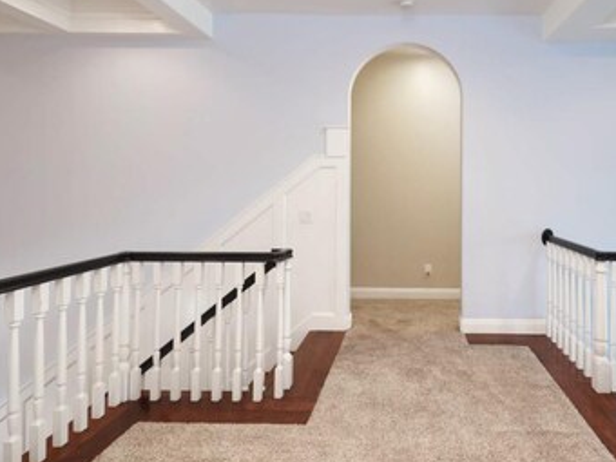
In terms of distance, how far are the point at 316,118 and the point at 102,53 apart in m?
1.96

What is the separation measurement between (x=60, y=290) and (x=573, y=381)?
9.54 ft

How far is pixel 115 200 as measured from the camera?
4.71 meters

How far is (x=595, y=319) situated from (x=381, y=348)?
1.57 m

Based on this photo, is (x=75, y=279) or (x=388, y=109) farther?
(x=388, y=109)

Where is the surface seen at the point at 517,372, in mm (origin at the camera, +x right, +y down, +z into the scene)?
(1381, 921, 3116)

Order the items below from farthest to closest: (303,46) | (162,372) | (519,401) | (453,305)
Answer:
(453,305) → (303,46) → (162,372) → (519,401)

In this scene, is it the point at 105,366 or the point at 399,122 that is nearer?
the point at 105,366

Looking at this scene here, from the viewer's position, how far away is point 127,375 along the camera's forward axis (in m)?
3.12

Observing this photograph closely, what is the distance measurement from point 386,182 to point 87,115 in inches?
119

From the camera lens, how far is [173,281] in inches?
124

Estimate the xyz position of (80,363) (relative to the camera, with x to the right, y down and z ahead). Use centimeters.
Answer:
(-109, 64, 279)

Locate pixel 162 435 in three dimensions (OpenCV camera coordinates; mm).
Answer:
(-659, 967, 2646)

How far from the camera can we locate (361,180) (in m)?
5.77

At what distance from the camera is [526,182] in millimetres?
4014

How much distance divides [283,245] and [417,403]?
1977 millimetres

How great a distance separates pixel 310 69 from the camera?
4.28 meters

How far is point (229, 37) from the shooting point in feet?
14.4

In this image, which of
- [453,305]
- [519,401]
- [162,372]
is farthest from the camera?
[453,305]

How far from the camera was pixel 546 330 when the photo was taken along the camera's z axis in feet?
12.9

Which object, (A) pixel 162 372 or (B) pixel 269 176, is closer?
(A) pixel 162 372

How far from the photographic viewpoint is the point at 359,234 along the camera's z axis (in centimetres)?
585

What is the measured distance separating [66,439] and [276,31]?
327 centimetres
